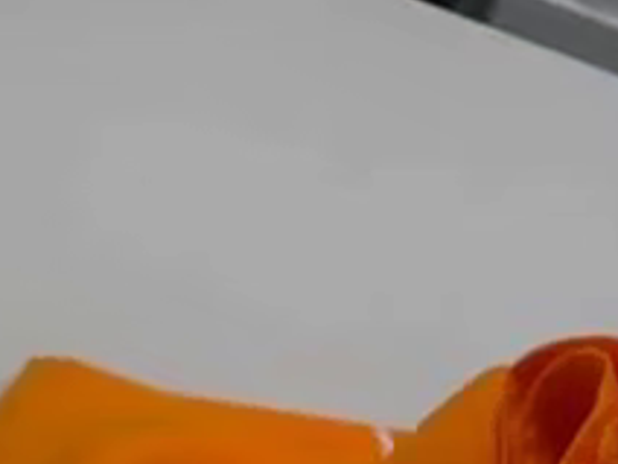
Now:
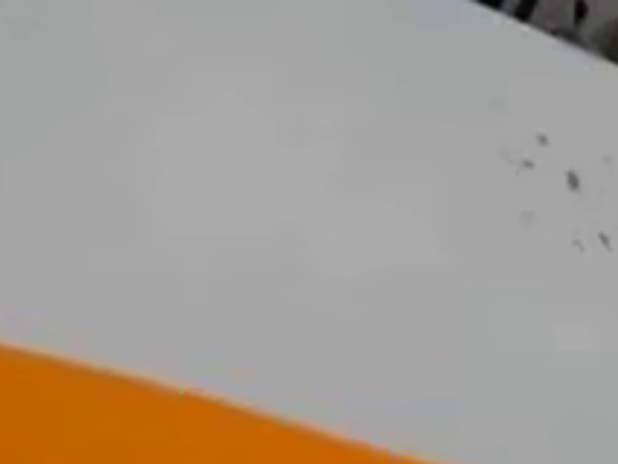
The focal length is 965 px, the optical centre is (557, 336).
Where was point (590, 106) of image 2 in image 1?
out of view
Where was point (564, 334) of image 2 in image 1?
out of view
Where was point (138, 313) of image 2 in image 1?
out of view
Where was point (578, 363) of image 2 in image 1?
out of view
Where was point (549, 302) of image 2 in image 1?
out of view
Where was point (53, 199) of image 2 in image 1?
out of view
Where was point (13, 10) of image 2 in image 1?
out of view
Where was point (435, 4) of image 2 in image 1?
out of view
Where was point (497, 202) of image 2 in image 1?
out of view
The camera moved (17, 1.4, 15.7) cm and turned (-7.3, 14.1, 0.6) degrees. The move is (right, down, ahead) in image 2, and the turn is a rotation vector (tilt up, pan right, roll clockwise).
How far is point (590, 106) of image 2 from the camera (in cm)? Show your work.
Match in image 1: out of view, so can't triangulate
Estimated depth ≈ 58.3 cm
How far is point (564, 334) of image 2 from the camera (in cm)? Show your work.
Match in image 1: out of view, so can't triangulate
Estimated depth ≈ 42.5 cm
